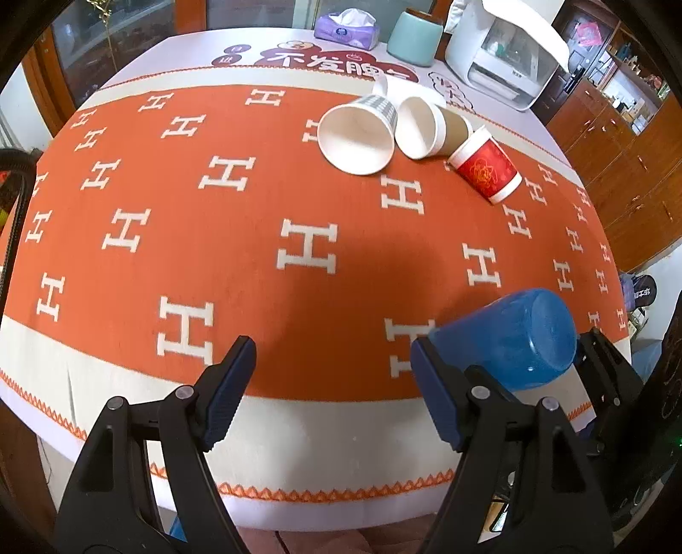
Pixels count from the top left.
Depth estimate for the surface at [188, 97], please. Answer in inches. Return JSON.
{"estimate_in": 10.9}
the surface at [498, 227] further than 20 inches from cam
Return JSON.
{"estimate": false}
Tell me the distance from the camera to the surface at [316, 463]. Answer in inches. Return JSON.
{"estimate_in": 5.9}
Along the viewing direction, how far away is the surface at [462, 240], in inches? Return JSON.
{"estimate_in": 9.9}
Which has the larger depth value, the surface at [251, 434] or the surface at [430, 112]? Return JSON.
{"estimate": "surface at [430, 112]"}
